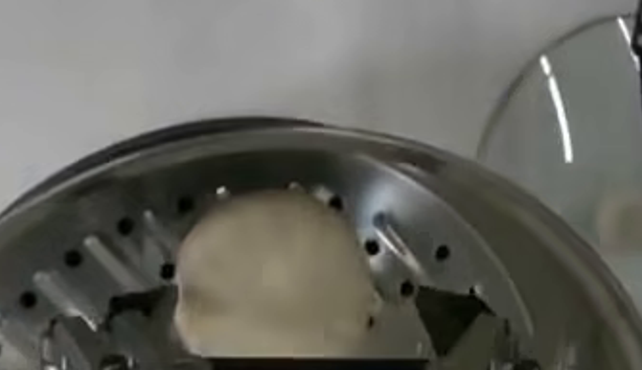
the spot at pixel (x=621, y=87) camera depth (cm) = 47.5
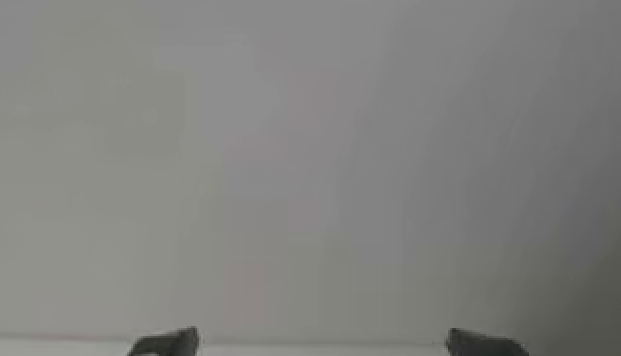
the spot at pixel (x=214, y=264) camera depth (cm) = 59.7
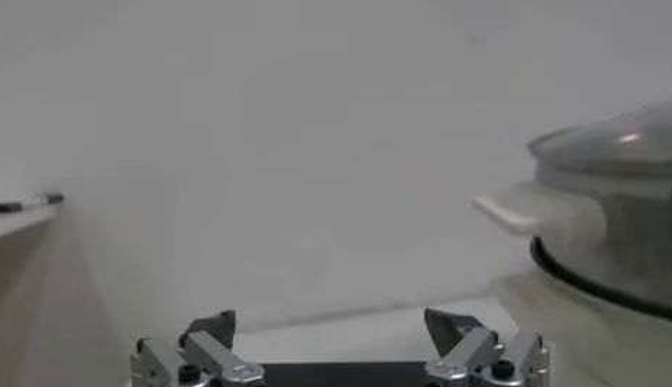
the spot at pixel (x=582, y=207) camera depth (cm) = 24.4
